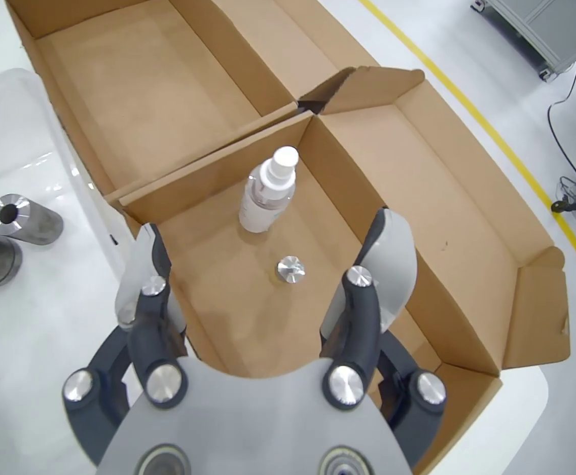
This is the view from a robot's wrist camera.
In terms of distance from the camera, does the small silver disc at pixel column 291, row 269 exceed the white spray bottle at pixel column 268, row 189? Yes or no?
Yes
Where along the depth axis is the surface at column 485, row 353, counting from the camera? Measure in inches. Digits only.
9.6
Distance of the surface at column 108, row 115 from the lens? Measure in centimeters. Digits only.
25.7
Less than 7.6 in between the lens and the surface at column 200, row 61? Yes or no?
No
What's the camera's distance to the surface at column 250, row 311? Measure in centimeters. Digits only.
25.6
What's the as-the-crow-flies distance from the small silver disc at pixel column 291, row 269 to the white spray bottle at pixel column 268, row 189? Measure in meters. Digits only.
0.104
